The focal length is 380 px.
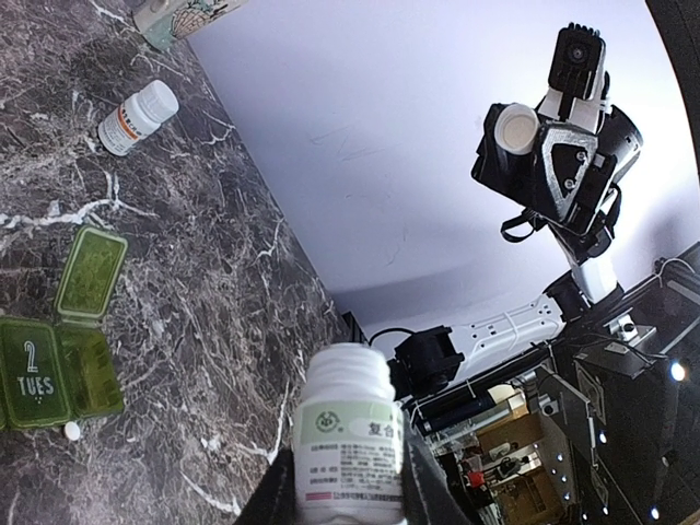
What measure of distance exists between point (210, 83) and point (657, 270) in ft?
3.44

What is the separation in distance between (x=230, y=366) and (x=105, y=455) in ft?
0.46

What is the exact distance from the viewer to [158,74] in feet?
1.20

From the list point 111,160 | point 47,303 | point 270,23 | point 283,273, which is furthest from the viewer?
point 270,23

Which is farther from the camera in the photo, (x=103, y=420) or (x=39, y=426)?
(x=103, y=420)

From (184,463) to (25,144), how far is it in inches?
7.90

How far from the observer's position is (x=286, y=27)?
1.928ft

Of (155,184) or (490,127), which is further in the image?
(155,184)

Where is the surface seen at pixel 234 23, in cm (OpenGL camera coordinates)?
(-19.7, 44.7, -58.0)

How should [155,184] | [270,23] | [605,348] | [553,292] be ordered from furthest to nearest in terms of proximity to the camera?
1. [605,348]
2. [270,23]
3. [553,292]
4. [155,184]

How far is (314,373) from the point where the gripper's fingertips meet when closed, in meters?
0.03

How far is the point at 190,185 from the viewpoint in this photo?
342 millimetres

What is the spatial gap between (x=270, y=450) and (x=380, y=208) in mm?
511

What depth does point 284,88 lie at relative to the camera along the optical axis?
0.62m

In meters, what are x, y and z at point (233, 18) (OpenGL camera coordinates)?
(-0.200, 0.459, -0.577)

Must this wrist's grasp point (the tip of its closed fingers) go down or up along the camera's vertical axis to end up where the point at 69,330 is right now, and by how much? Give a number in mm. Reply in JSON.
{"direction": "up", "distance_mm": 27}

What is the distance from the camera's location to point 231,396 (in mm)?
251

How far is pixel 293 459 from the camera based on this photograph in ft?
0.27

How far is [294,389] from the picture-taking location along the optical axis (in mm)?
355

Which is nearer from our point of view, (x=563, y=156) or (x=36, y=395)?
(x=36, y=395)

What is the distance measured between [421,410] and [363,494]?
81.9 cm

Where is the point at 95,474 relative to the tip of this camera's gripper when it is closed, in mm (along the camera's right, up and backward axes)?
(-108, -37, -28)

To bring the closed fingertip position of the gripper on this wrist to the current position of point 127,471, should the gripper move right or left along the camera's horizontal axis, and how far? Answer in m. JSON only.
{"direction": "left", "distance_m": 0.102}

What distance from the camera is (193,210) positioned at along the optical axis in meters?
0.33

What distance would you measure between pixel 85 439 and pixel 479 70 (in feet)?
2.44

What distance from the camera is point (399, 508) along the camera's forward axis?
7.0 centimetres

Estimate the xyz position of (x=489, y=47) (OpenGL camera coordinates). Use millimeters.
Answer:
(279, 407, -586)
